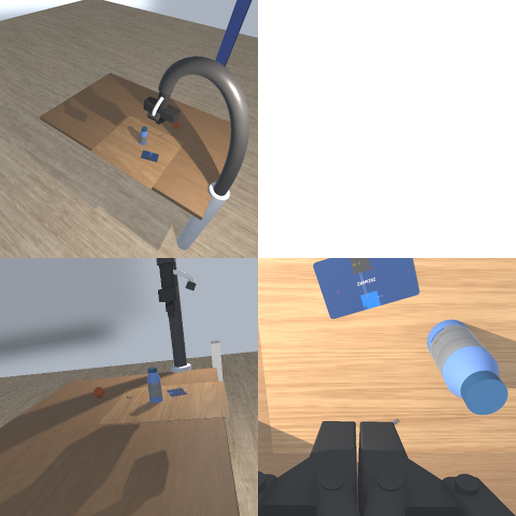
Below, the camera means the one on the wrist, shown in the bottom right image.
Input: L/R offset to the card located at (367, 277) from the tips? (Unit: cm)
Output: Maybe 1.4 centimetres to the right.
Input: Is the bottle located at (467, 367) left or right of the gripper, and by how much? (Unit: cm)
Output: That's 8.6 centimetres to the right.
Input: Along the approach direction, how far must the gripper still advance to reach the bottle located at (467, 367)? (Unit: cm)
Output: About 16.5 centimetres along the axis.
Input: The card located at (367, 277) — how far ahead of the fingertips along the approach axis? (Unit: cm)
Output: Looks like 25.1 centimetres.
